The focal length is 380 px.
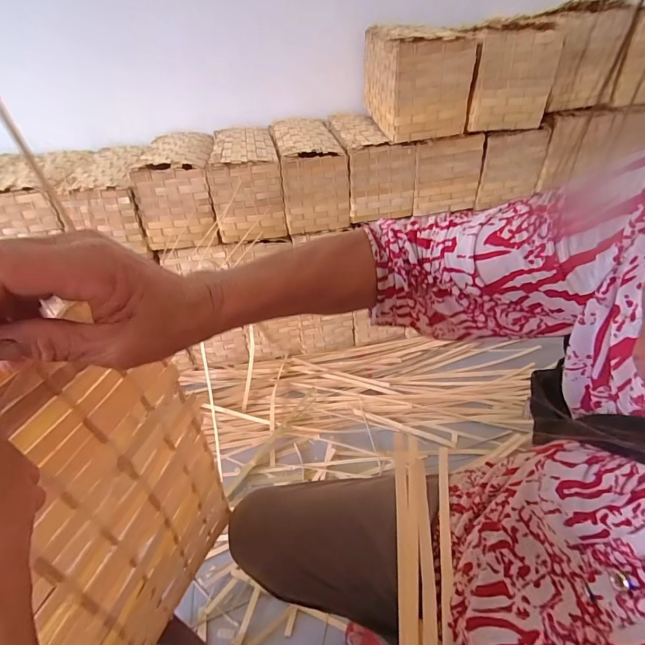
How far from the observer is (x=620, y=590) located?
0.220 m

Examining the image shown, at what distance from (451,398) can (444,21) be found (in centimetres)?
127.2

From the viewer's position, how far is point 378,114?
105.2 cm

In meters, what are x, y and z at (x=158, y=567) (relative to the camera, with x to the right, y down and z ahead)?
(-0.153, 0.228, 0.351)

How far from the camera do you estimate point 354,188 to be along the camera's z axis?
101.4 centimetres

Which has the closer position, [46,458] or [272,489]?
[46,458]

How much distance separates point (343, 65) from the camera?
1328 millimetres

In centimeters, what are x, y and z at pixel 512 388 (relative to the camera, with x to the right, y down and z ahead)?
(55.8, 19.4, 110.9)

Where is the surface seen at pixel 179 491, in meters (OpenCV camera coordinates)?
(-0.138, 0.162, 0.362)

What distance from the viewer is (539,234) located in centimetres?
26.2

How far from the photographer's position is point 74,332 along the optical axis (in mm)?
197

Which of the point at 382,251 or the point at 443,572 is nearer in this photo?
the point at 382,251

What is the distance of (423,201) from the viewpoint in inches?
42.27

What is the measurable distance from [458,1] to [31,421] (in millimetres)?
1605

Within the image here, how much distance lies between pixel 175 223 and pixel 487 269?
0.911 metres

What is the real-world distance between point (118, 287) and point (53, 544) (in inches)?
7.06

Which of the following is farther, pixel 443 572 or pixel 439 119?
pixel 439 119

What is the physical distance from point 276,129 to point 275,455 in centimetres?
98.3

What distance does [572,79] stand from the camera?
36.61 inches

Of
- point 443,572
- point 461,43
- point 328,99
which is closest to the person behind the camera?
point 443,572

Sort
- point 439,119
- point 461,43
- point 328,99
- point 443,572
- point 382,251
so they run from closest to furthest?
point 382,251 < point 443,572 < point 461,43 < point 439,119 < point 328,99

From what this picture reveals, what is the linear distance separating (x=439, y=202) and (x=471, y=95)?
26.9cm

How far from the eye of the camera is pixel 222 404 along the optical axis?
45.17 inches
